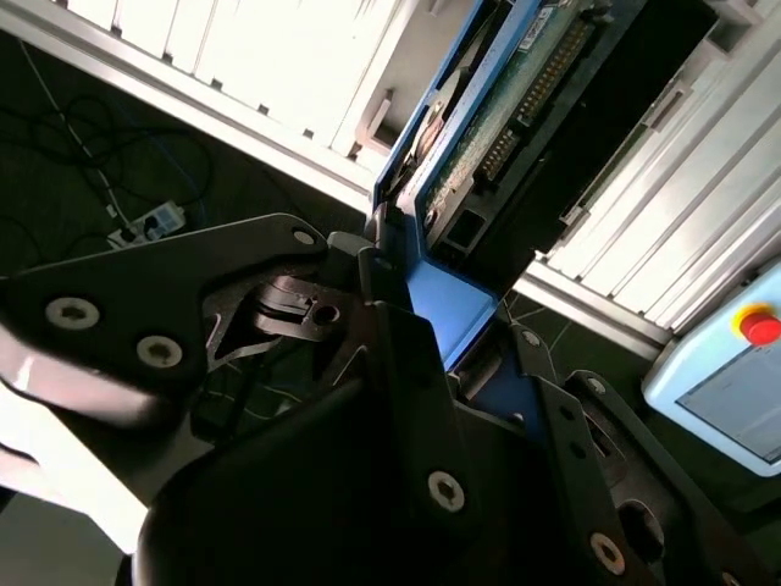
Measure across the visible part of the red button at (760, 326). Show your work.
Physical size ≈ 2.9 cm
Endpoints: (760, 311), (760, 344)
Size in pixels = 344 - 311 = 33 px
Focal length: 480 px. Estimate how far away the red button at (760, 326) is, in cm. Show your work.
Depth = focal length · physical size / size in pixels = 480 · 2.9 / 33 = 42.2 cm
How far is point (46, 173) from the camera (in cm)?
126.1
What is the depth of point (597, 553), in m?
0.070
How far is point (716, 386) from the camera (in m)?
0.474
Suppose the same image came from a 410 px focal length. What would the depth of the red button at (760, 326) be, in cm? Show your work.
Depth = focal length · physical size / size in pixels = 410 · 2.9 / 33 = 36.0 cm
